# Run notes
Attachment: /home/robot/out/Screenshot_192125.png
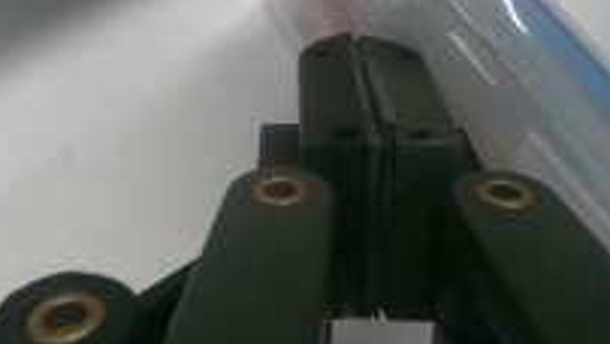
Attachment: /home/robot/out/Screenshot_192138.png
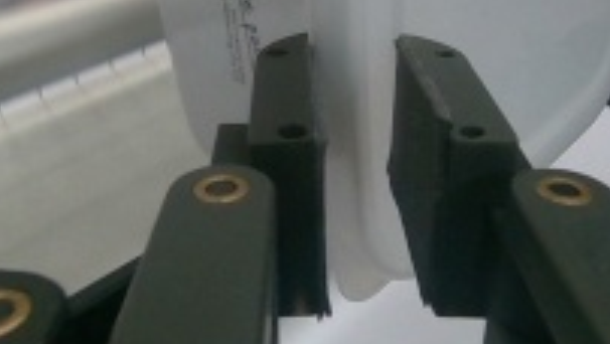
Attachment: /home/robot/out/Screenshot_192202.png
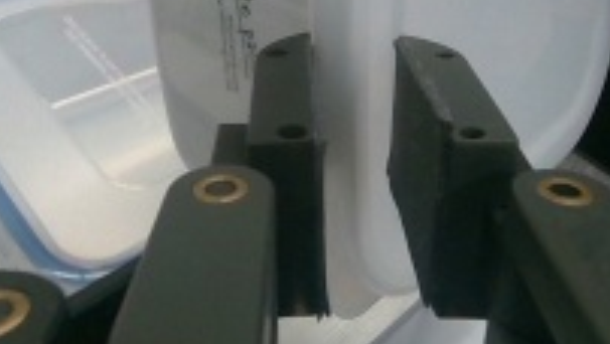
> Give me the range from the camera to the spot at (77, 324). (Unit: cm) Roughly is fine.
7 centimeters
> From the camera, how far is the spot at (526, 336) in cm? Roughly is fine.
8 centimeters
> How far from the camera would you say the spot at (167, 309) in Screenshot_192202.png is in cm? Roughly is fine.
6 centimeters
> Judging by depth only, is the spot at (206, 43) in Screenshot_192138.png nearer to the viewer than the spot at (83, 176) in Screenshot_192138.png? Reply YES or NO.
YES
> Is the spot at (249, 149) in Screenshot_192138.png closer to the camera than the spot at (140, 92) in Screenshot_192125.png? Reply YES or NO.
YES
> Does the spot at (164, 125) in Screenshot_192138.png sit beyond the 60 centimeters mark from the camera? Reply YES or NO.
NO
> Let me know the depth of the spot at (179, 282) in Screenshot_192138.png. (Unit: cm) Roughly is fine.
6 centimeters
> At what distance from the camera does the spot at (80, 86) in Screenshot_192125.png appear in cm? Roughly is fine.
14 centimeters
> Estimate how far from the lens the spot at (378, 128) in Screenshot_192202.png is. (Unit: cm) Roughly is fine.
13 centimeters
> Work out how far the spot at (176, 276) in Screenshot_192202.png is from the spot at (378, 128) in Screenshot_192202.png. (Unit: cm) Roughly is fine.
7 centimeters
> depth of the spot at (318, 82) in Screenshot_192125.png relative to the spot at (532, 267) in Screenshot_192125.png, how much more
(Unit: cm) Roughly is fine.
3 centimeters
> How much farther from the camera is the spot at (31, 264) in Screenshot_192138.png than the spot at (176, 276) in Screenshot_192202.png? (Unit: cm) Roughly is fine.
27 centimeters
